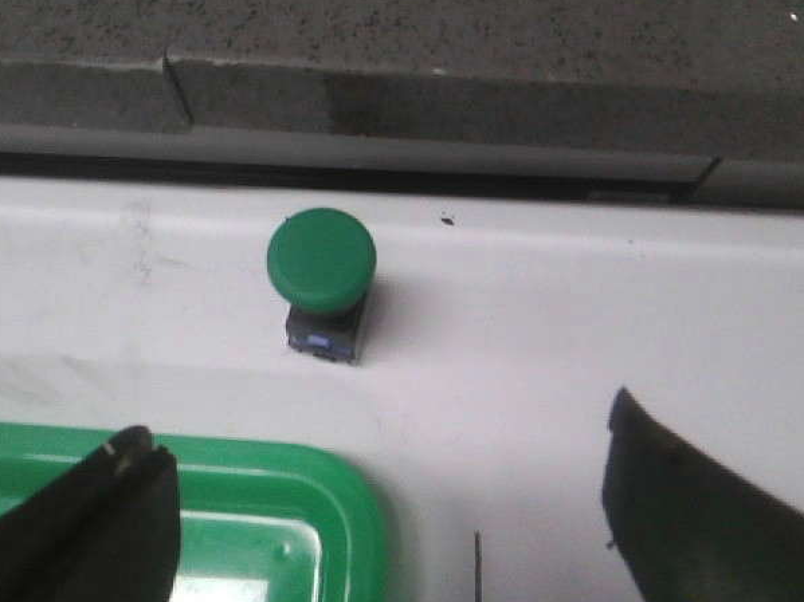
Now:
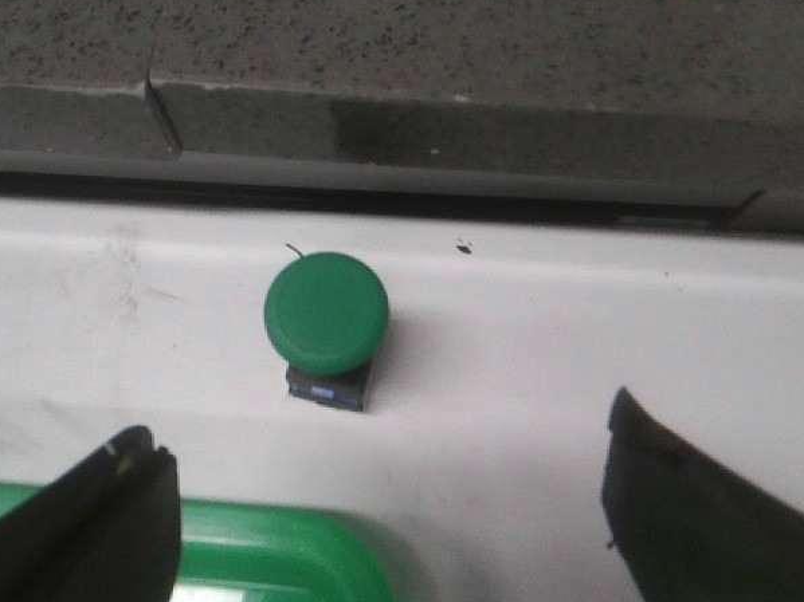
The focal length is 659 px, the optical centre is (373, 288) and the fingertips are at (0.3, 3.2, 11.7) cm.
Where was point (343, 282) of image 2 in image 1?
[336, 232]
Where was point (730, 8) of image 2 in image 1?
out of view
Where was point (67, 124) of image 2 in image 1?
[93, 99]
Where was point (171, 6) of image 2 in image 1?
out of view
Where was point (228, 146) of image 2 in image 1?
[234, 120]
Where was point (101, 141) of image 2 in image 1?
[122, 116]
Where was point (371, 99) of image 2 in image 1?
[360, 72]
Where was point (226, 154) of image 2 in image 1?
[232, 129]
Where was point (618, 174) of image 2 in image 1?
[579, 143]
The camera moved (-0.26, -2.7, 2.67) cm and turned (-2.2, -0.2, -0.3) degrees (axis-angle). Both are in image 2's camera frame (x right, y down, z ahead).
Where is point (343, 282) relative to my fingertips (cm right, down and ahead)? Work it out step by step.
In image 1: (336, 232)
Lens distortion: small
Without the rotation = (336, 232) rotated by (2.2, 0.2, 0.3) degrees = (339, 206)
Parallax in y = 206 - 282 = -76 px
Pixels from centre = 206 - 288 = -82 px
Depth = (focal length * move down - pixels from centre * move ahead) / parallax = (659 * (-2.7) - (-82) * 2.67) / (-76) = (-1779.3 - (-218.94)) / (-76) = -1560.36 / (-76) = 20.5 cm
Right of the camera = (x - centre x) * depth / focal length = (343 - 373) * 20.5 / 659 = -0.9 cm
Down from the camera = (y - centre y) * depth / focal length = (282 - 288) * 20.5 / 659 = -0.2 cm
From the fingertips = (right, down, depth) - fingertips = (-0.9, -0.2, 20.5) - (0.3, 3.2, 11.7) = (-1.2, -3.4, 8.8) cm
Between the fingers? no
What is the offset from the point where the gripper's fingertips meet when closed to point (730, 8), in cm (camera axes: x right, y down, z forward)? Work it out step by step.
In image 1: out of view, so can't triangulate
Estimated depth ≈ 21.8 cm
Right of the camera = (x - centre x) * depth / focal length = (730 - 373) * 21.8 / 659 = 11.8 cm
Down from the camera = (y - centre y) * depth / focal length = (8 - 288) * 21.8 / 659 = -9.3 cm
From the fingertips = (right, down, depth) - fingertips = (11.8, -9.3, 21.8) - (0.3, 3.2, 11.7) = (11.5, -12.5, 10.1) cm
Between the fingers? no
